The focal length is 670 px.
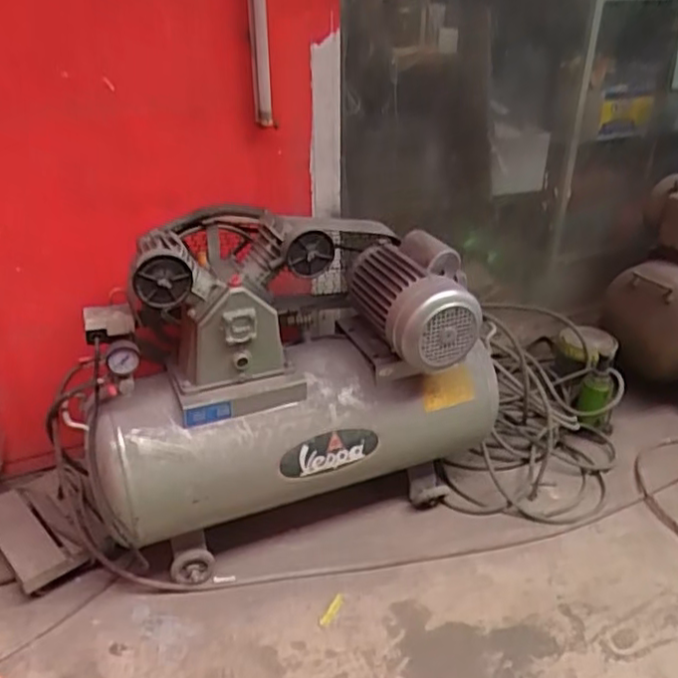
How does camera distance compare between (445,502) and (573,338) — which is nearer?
(445,502)

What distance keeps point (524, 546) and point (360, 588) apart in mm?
420

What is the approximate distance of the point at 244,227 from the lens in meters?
1.384

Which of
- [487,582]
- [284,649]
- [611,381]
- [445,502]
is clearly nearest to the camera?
[284,649]

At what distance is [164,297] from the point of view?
3.757 feet

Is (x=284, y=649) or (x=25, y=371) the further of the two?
(x=25, y=371)

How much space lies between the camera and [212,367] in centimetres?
133.6

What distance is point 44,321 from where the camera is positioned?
5.031ft

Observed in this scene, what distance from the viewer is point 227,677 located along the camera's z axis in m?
1.298

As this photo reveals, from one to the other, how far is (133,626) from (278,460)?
475 mm

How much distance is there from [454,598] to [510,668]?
7.15 inches

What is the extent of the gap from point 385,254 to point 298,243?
1.045 feet

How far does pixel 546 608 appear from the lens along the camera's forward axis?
1.453 meters

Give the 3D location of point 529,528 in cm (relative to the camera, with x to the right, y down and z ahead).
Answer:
(47.0, 46.8, 165.8)

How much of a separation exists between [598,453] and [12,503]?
1.522 meters

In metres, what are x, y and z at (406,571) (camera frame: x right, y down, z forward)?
(0.156, 0.537, 1.545)

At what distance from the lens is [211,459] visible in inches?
52.32

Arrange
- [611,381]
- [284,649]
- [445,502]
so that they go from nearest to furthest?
1. [284,649]
2. [445,502]
3. [611,381]

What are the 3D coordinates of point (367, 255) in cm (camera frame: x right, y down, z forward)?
(6.6, -19.1, 153.1)

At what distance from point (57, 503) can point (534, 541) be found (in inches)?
44.64

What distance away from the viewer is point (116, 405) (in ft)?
4.299

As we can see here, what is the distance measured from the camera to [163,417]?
4.268ft

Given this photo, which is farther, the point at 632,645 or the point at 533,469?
the point at 533,469
